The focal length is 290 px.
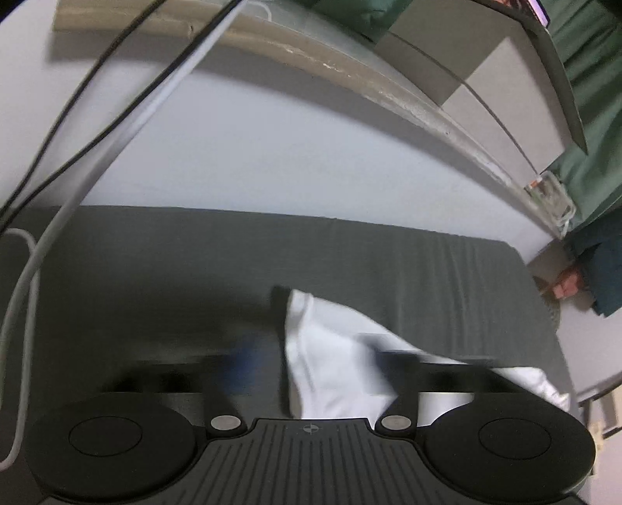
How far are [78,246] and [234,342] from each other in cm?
13.0

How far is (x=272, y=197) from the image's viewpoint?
0.317 metres

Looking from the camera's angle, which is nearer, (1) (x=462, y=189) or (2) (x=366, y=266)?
(2) (x=366, y=266)

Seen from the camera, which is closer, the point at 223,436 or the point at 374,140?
the point at 223,436

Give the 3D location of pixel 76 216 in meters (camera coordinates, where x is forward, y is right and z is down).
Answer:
(0.162, -0.173, -0.040)

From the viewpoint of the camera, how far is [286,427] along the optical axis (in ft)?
0.197

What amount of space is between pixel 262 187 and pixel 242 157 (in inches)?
1.85

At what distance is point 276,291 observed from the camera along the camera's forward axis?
0.226 m

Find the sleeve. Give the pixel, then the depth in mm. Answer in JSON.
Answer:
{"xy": [322, 349], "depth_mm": 217}

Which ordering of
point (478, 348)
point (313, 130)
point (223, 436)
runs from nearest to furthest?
point (223, 436) < point (313, 130) < point (478, 348)

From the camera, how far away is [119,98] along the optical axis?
0.156m

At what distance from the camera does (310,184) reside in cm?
32.1

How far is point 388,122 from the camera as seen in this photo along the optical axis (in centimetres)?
26.9

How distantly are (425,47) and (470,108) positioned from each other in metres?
0.094

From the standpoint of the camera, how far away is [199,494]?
0.040 metres

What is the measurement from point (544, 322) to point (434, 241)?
52.0 centimetres

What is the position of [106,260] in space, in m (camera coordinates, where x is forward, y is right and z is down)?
(0.163, -0.138, -0.006)

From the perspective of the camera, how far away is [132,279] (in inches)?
6.62

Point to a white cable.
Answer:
(122,139)
